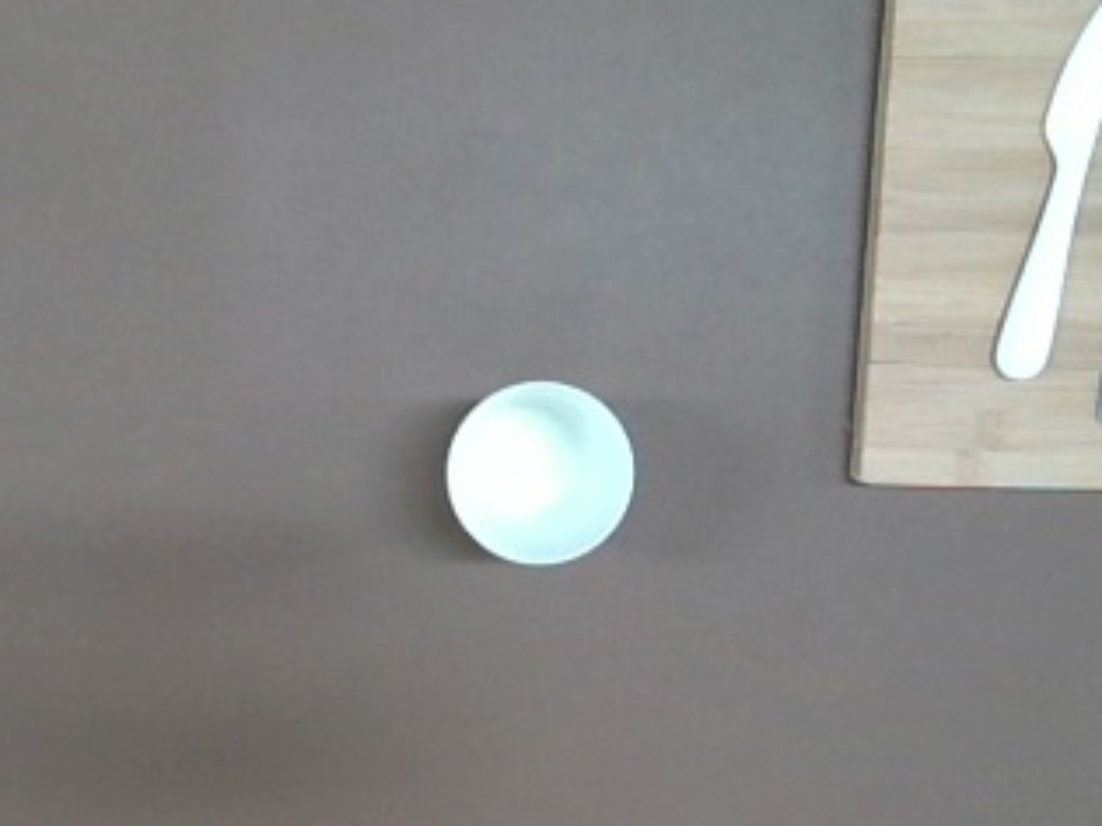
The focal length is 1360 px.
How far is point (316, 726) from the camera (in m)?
0.671
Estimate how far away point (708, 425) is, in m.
0.634
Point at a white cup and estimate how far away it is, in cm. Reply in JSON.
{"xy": [544, 456], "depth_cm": 60.5}
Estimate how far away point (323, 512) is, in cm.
65.2
